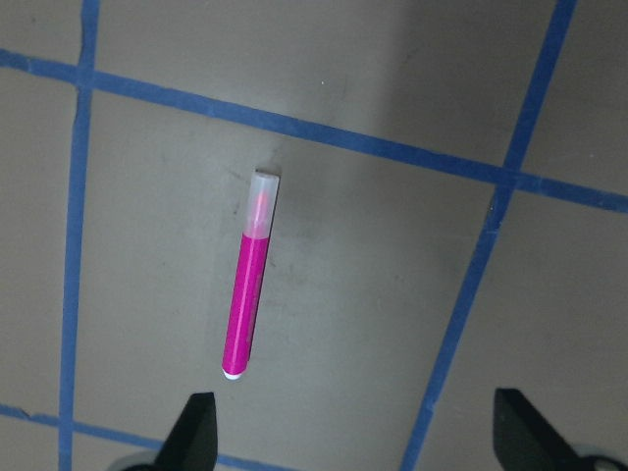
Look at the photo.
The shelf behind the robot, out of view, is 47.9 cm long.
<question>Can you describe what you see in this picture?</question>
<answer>A slim stick, mostly bright pink with a pale translucent end, lies on a grey surface marked with a grid of blue lines, with dark gripper fingers at the bottom corners.</answer>
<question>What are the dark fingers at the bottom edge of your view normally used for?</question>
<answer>Grasping and holding objects</answer>
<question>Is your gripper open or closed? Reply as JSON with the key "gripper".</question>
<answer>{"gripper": "open"}</answer>
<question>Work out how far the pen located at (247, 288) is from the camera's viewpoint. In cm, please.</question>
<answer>27.1cm</answer>
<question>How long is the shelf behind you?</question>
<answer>47.9 cm</answer>
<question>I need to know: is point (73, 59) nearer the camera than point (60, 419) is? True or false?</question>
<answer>true</answer>
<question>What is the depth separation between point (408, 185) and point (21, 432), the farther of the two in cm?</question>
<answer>7.1cm</answer>
